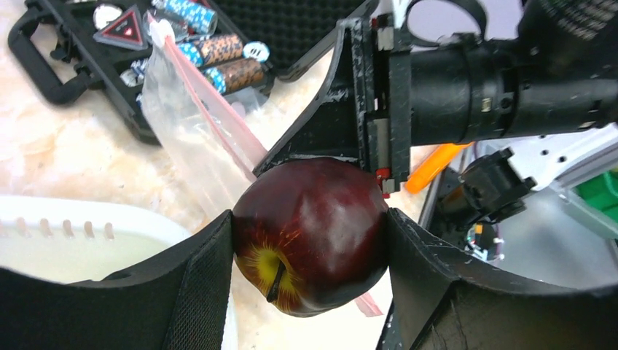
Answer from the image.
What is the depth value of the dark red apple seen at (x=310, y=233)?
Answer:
approximately 0.12 meters
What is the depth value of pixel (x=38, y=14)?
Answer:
approximately 0.39 meters
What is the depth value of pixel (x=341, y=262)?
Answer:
approximately 0.12 meters
